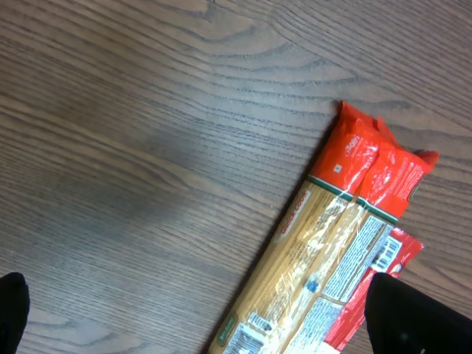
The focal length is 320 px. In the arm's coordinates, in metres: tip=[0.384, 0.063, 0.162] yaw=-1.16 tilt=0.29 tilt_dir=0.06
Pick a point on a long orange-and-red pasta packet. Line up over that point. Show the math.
Long orange-and-red pasta packet: pixel (337, 246)
Going straight down, the gripper lands at: (170, 180)
Gap right in the image ≈ 0.132 m
Gap up in the image ≈ -0.048 m
Image right, in the arm's axes = (cos(yaw), sin(yaw)) = (cos(-1.16), sin(-1.16)) = (0.399, -0.917)
Image up, in the arm's axes = (-sin(yaw), cos(yaw)) = (0.917, 0.399)
Move = gap right · image right + gap up · image up = 0.132 · (0.399, -0.917) + (-0.048) · (0.917, 0.399) = (0.009, -0.140) m
Target = tip + move = (0.384, 0.063) + (0.009, -0.140) = (0.393, -0.077) m
Length of the move = √(0.009² + (-0.140)²) = 0.140 m
Lined up before moving (within 0.02 m)? 0.140 ≥ 0.02, so no
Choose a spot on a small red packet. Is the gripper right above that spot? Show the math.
Small red packet: pixel (389, 258)
Going straight down, the gripper lands at: (170, 180)
Gap right in the image ≈ 0.199 m
Gap up in the image ≈ -0.071 m
Image right, in the arm's axes = (cos(yaw), sin(yaw)) = (cos(-1.16), sin(-1.16)) = (0.399, -0.917)
Image up, in the arm's axes = (-sin(yaw), cos(yaw)) = (0.917, 0.399)
Move = gap right · image right + gap up · image up = 0.199 · (0.399, -0.917) + (-0.071) · (0.917, 0.399) = (0.014, -0.211) m
Target = tip + move = (0.384, 0.063) + (0.014, -0.211) = (0.398, -0.148) m
Length of the move = √(0.014² + (-0.211)²) = 0.211 m
Lined up (within 0.02 m)? 0.211 ≥ 0.02, so no
